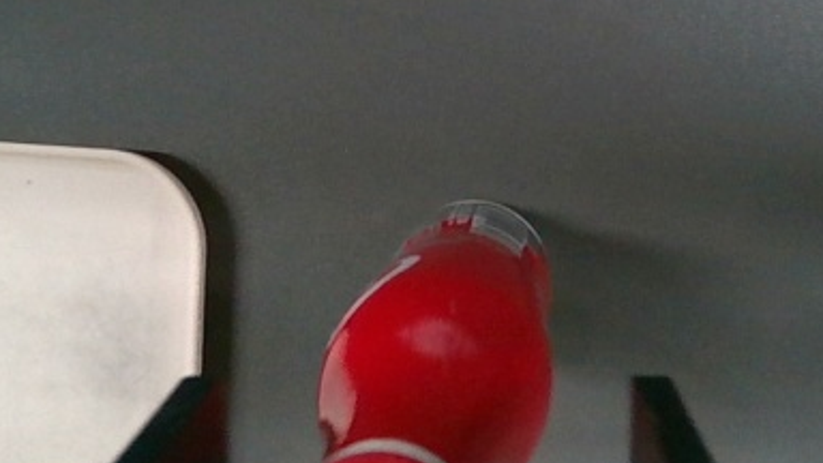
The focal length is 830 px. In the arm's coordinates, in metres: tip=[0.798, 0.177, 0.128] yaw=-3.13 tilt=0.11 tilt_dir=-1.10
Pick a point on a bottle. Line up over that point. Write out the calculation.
Bottle: at (427, 419)
Spot straight below the gripper: (416, 402)
Offset right in the image: about 0.003 m
Offset up in the image: about 0.002 m
Image right, in the arm's axes = (cos(yaw), sin(yaw)) = (cos(-3.13), sin(-3.13)) = (-1.000, -0.012)
Image up, in the arm's axes = (-sin(yaw), cos(yaw)) = (0.012, -1.000)
Move = offset right * image right + offset up * image up = 0.003 * (-1.000, -0.012) + 0.002 * (0.012, -1.000) = (-0.003, -0.002) m
New position = tip + move = (0.798, 0.177) + (-0.003, -0.002) = (0.795, 0.175) m
Length of the move = sqrt((-0.003)^2 + (-0.002)^2) = 0.004 m
Lined up already (within 0.02 m)? 0.004 < 0.02, so yes
